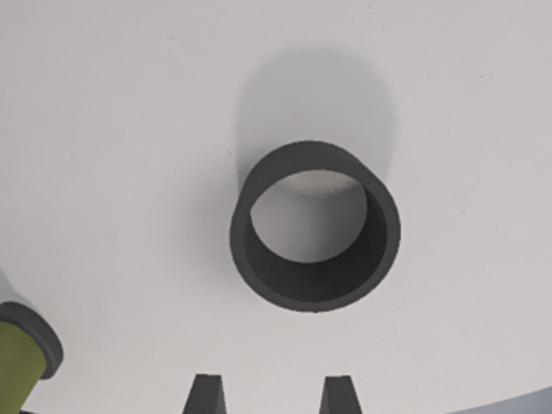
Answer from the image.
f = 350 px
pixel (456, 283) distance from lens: 9.5 inches
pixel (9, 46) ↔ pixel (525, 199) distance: 15.6 inches
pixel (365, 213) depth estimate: 8.8 inches
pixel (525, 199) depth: 8.5 inches
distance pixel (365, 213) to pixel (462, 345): 6.5 inches
